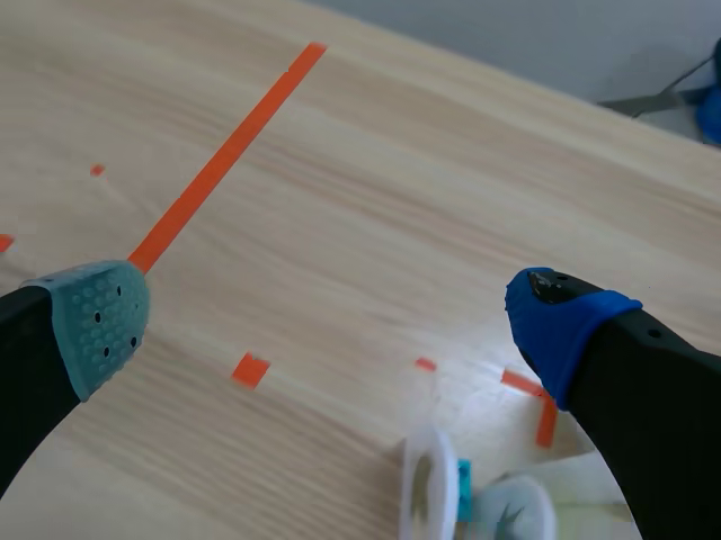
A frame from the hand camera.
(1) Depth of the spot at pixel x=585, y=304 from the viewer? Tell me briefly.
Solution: Estimated at 88 mm.
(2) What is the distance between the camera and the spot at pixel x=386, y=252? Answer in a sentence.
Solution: The spot at pixel x=386, y=252 sits about 351 mm away.
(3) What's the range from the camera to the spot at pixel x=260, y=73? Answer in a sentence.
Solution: The camera is 431 mm from the spot at pixel x=260, y=73.
